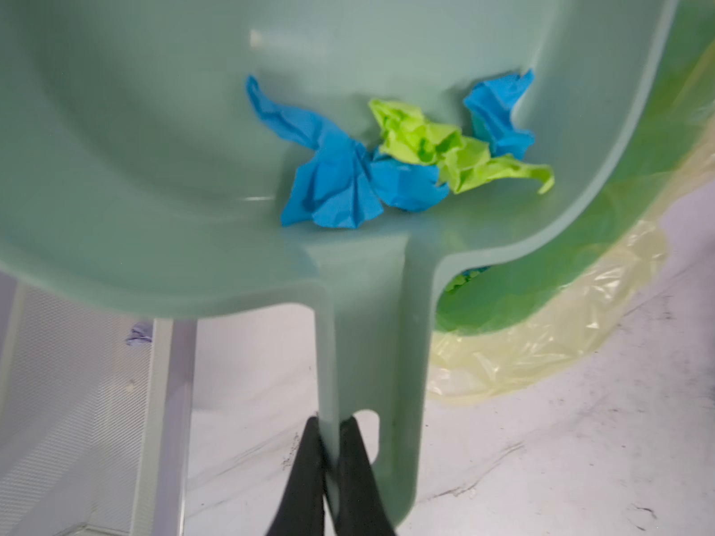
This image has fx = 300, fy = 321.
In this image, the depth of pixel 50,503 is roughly 0.290 m.
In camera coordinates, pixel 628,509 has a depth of 0.323 m.
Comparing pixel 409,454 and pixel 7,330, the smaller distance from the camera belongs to pixel 409,454.
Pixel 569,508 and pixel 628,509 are 0.050 m apart.
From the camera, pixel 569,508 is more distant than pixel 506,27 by 0.238 m.
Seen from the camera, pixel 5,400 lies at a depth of 0.260 m.
